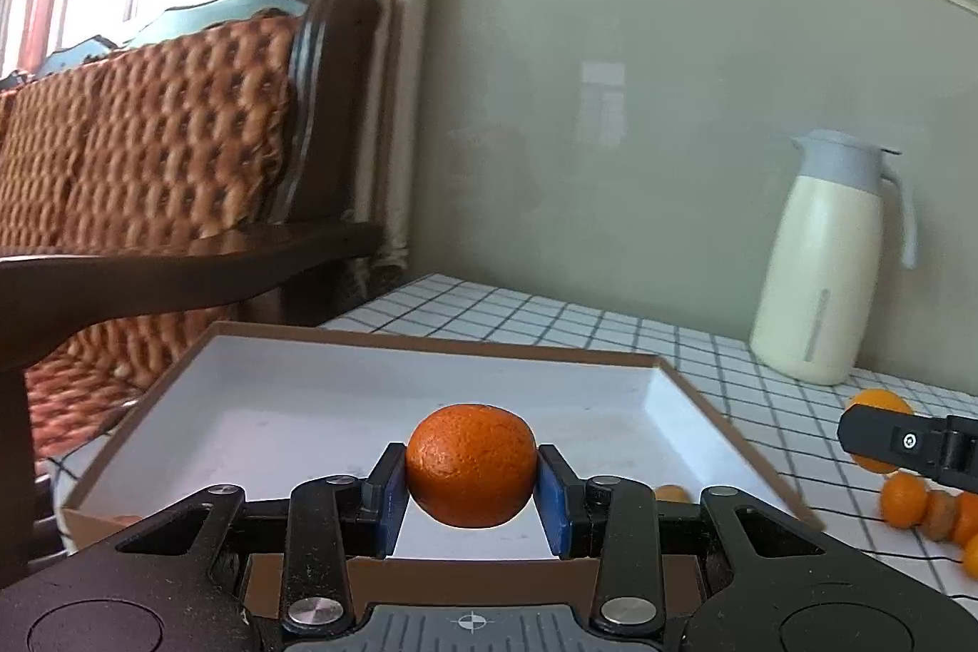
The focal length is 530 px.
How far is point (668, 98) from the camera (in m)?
0.599
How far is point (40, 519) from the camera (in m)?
0.299
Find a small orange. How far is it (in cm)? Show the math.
Pixel: (471, 459)
Opposite edges: (471, 404), (471, 527)
Size in the image = 527 − 404 = 123 px
Actual size ≈ 3.2 cm
Depth = focal length × actual size / size in the image = 530 × 3.2 / 123 = 13.8 cm
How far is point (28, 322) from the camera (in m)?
0.253
